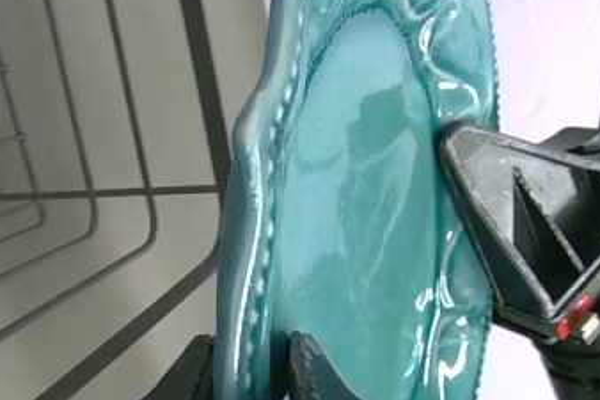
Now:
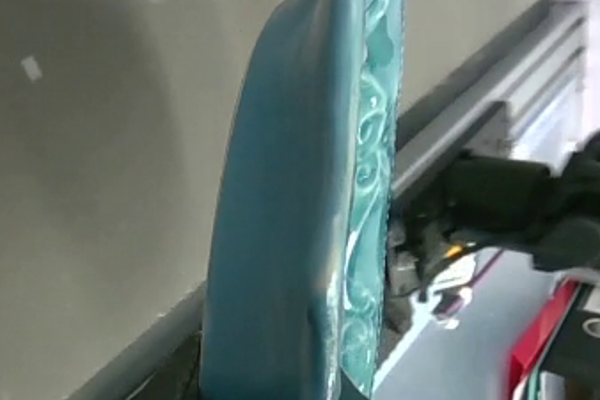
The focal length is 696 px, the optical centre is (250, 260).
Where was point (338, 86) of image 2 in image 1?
moved
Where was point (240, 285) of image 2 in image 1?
moved
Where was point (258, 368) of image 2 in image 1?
moved
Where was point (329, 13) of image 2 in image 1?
moved
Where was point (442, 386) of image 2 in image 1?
out of view
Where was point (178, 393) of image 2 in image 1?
on the gripper
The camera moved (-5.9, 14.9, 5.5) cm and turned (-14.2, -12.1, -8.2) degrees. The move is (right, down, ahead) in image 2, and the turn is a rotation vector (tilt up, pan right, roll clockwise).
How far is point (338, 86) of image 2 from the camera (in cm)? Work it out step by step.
Same point in image 1: it moved, so can't triangulate
Depth ≈ 9.0 cm
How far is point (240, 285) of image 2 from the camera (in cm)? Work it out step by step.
Same point in image 1: it moved, so can't triangulate
Depth ≈ 10.2 cm
